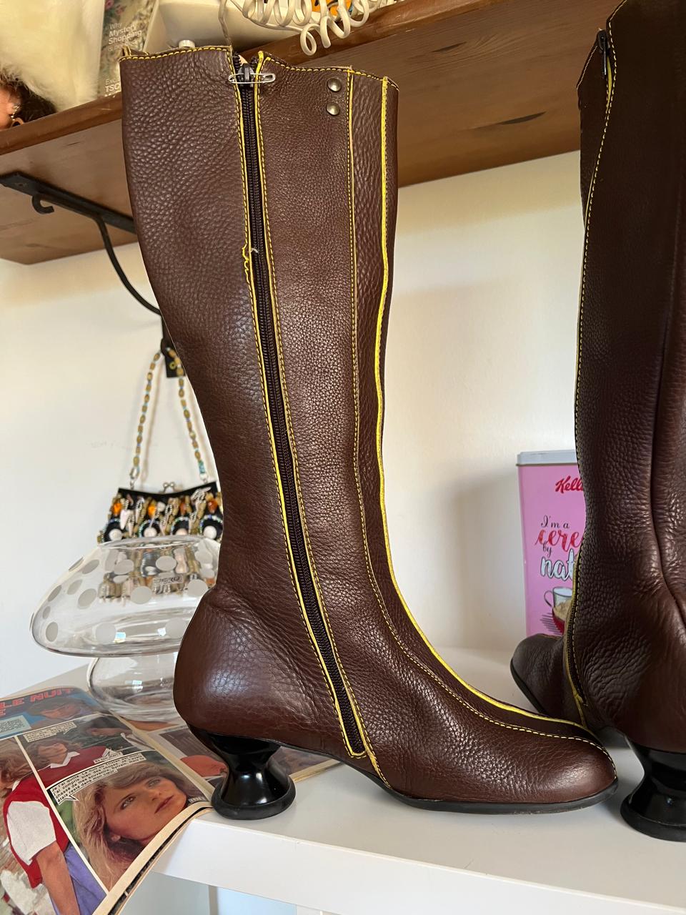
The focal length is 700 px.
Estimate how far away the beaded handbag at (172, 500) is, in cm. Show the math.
Edges: (160, 350), (101, 544)
Actual size ~ 28.1 cm
Size in the image = sqrt((160 - 101)**2 + (544 - 350)**2) = 203 px
Depth = focal length * actual size / size in the image = 700 * 28.1 / 203 = 96.9 cm
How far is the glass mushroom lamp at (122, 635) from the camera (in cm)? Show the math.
Edges: (32, 616), (193, 616)
Actual size ~ 15.6 cm
Size in the image = 193 - 32 = 161 px
Depth = focal length * actual size / size in the image = 700 * 15.6 / 161 = 67.8 cm
